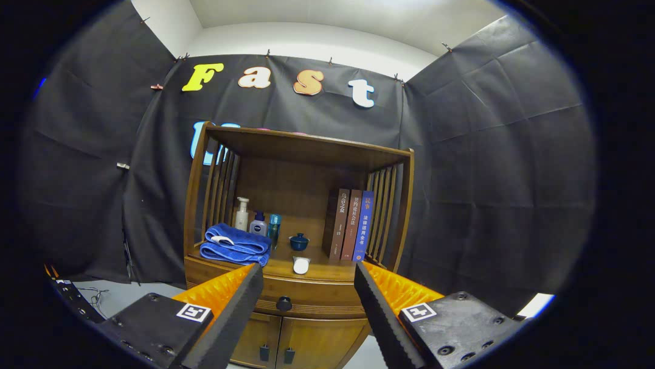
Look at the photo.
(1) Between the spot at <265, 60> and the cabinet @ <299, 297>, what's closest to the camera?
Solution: The cabinet @ <299, 297>
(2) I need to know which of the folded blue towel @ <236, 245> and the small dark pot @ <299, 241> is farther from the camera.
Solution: The small dark pot
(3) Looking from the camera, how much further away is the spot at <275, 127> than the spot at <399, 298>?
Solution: 111 centimetres
